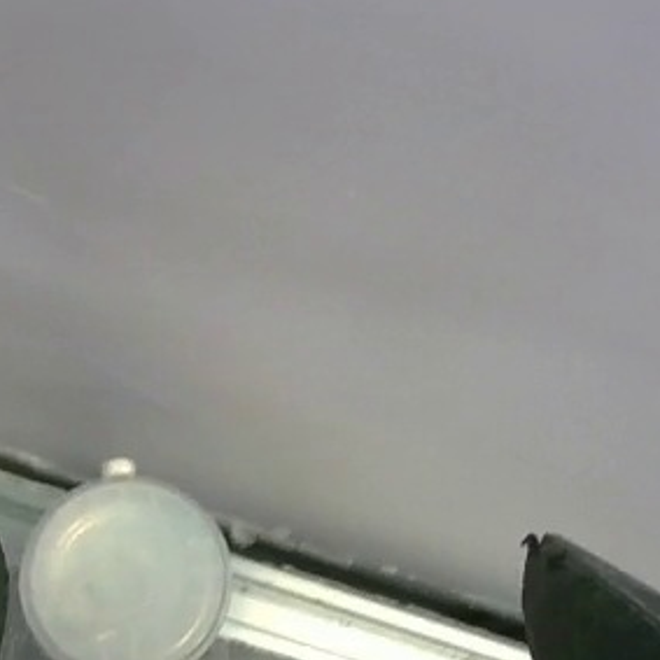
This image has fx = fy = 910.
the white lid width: 6 cm
